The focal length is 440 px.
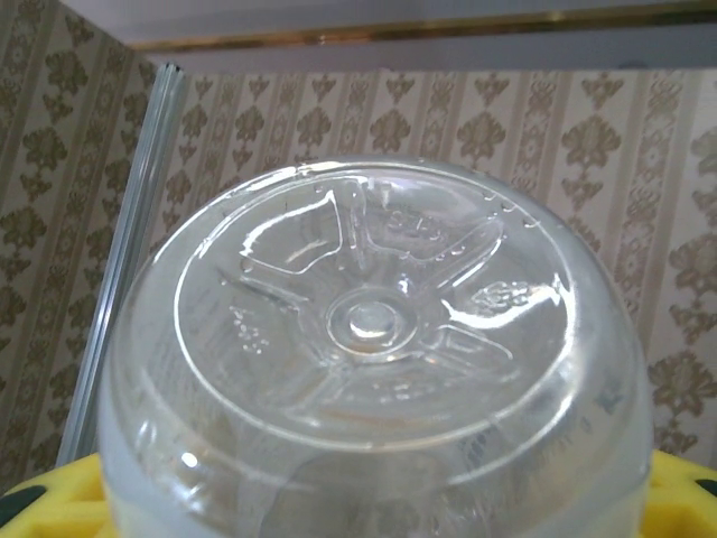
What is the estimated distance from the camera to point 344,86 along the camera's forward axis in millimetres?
725

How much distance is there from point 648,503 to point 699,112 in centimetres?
61.6

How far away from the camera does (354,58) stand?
2.605 m

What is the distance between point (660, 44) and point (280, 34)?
7.015 feet

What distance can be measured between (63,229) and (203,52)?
282.1 centimetres

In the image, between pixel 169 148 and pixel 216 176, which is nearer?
pixel 216 176

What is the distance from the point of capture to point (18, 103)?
678mm

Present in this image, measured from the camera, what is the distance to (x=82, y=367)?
0.840 m

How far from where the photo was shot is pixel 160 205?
34.29 inches

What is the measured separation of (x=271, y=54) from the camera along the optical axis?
2861mm

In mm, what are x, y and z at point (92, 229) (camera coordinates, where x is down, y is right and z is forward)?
(-74, -505, 813)

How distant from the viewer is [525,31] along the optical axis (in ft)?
7.284

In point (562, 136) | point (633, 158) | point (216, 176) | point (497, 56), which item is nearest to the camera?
point (633, 158)

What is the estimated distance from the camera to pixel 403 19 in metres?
2.447

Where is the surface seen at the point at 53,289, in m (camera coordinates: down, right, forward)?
(0.038, -0.551, 0.772)

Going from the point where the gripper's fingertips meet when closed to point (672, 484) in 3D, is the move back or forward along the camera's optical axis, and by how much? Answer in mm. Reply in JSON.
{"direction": "back", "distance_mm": 32}

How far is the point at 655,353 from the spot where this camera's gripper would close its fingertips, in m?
0.531

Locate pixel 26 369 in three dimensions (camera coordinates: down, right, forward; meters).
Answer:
(0.176, -0.587, 0.756)

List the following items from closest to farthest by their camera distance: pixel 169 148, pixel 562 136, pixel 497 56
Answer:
1. pixel 562 136
2. pixel 169 148
3. pixel 497 56

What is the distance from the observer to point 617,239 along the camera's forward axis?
0.530m

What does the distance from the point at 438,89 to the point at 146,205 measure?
1.990 feet

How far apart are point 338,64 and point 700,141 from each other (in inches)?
96.89

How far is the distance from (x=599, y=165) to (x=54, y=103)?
84.4 centimetres

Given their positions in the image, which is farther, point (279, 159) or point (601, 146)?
point (279, 159)

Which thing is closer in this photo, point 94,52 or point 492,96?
point 492,96

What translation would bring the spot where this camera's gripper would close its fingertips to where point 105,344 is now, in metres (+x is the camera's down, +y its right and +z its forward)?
(0.114, -0.506, 0.761)

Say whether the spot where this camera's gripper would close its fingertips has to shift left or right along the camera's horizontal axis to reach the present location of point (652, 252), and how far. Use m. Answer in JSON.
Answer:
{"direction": "right", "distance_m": 0.343}
